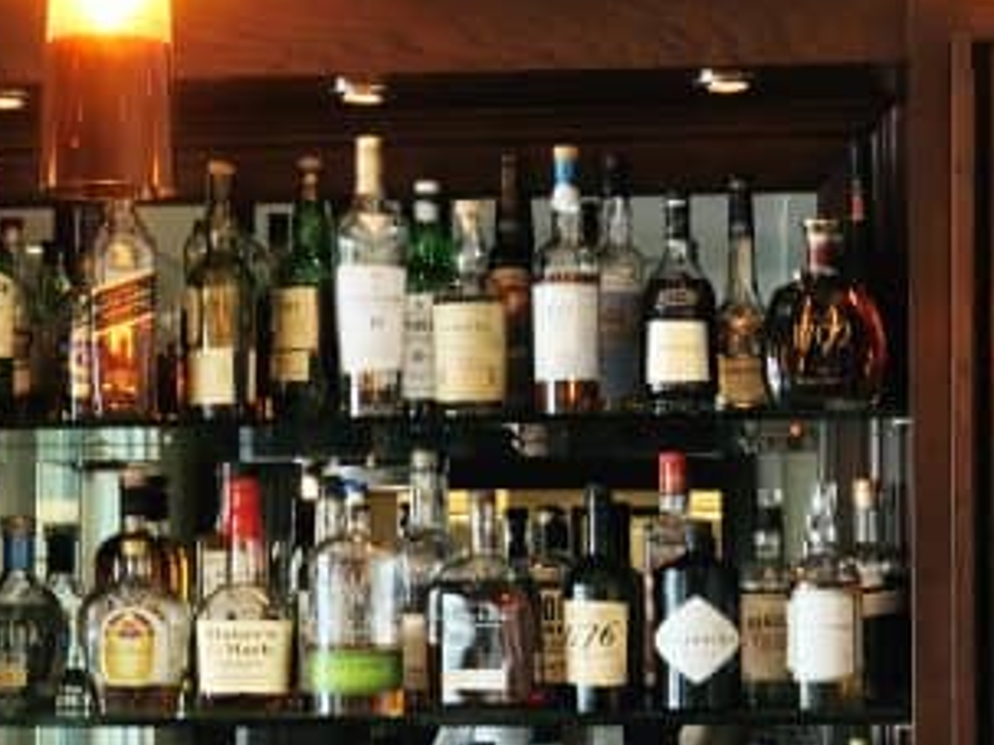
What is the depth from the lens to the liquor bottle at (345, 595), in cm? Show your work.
Edges: (343, 473), (353, 715)
Actual span across the line of sight ≈ 29.9 cm
Span in pixels = √((353 − 343)² + (715 − 473)²) = 242 px
Focal length ≈ 2840 px
Distance from the camera = focal length × actual span / span in pixels = 2840 × 29.9 / 242 = 350.9 cm
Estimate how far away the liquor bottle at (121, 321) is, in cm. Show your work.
Edges: (121, 199), (119, 418)
Actual span across the line of sight ≈ 27.1 cm
Span in pixels = √((121 − 119)² + (418 − 199)²) = 219 px
Distance from the camera = focal length × actual span / span in pixels = 2840 × 27.1 / 219 = 351.4 cm
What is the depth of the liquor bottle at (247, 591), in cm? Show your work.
Edges: (244, 472), (243, 707)
Actual span across the line of sight ≈ 28.6 cm
Span in pixels = √((244 − 243)² + (707 − 472)²) = 235 px
Distance from the camera = focal length × actual span / span in pixels = 2840 × 28.6 / 235 = 345.6 cm
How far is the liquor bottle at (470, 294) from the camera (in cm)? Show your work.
Edges: (470, 199), (470, 412)
Actual span across the line of sight ≈ 25.8 cm
Span in pixels = 412 − 199 = 213 px
Distance from the camera = focal length × actual span / span in pixels = 2840 × 25.8 / 213 = 344.0 cm
